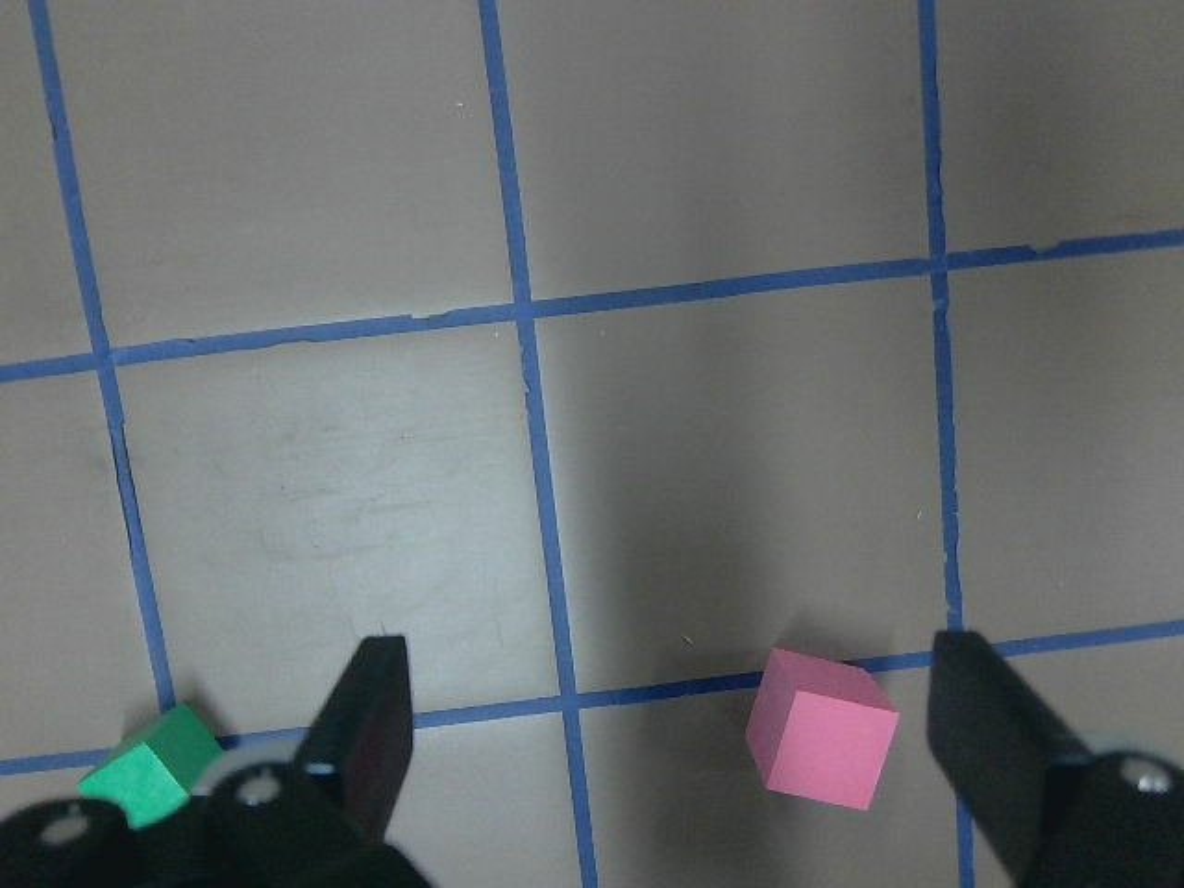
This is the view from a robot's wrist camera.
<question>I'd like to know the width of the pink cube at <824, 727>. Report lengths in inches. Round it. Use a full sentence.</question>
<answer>In reality, the pink cube at <824, 727> is 3 in wide.</answer>
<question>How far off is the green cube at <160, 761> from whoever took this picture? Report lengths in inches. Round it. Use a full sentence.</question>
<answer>The green cube at <160, 761> lies at roughly 19 in from the camera.</answer>
